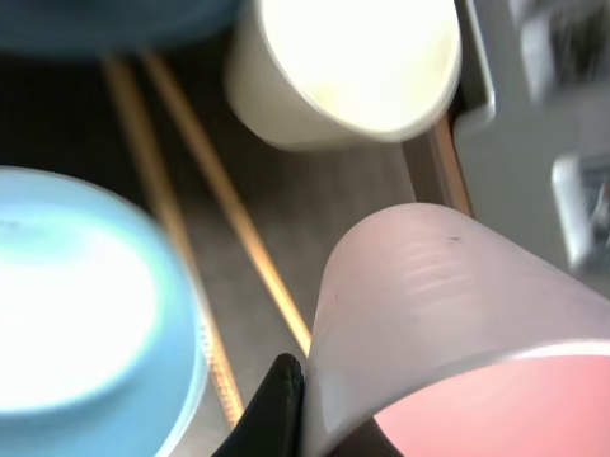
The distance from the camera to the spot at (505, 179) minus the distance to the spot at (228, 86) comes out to 4 cm.
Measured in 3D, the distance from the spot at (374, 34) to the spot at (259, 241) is 11 cm.
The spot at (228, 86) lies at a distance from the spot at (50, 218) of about 10 cm.
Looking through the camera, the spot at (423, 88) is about 15 cm away.
